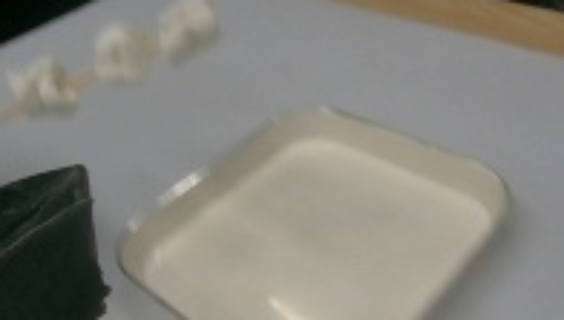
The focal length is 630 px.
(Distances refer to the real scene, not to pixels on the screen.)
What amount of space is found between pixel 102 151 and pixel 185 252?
0.122 m

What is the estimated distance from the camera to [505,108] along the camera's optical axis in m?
0.366

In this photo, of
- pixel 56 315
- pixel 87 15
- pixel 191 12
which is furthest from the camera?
pixel 87 15

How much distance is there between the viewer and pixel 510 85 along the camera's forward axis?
0.383 metres

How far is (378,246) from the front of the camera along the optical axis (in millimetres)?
297

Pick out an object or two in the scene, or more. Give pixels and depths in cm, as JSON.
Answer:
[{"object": "tray", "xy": [159, 229], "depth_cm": 32.5}, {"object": "marshmallows", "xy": [116, 53], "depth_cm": 23.5}]

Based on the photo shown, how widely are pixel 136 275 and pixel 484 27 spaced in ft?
1.088

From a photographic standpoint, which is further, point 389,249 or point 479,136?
point 479,136

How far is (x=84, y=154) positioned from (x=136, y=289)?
0.438 ft

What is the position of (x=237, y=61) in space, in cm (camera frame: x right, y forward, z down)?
(-3.2, 47.1, -7.3)

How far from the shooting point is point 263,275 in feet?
0.975

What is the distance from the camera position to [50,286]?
7.6 centimetres

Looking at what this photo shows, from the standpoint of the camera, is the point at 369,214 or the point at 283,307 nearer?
the point at 283,307

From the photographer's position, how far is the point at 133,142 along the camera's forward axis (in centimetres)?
41.0

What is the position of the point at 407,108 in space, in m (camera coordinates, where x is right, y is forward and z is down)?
(0.078, 0.385, -0.032)

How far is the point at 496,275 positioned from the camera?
0.272 metres

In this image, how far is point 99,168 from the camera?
394 millimetres

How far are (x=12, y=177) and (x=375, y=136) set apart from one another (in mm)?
227
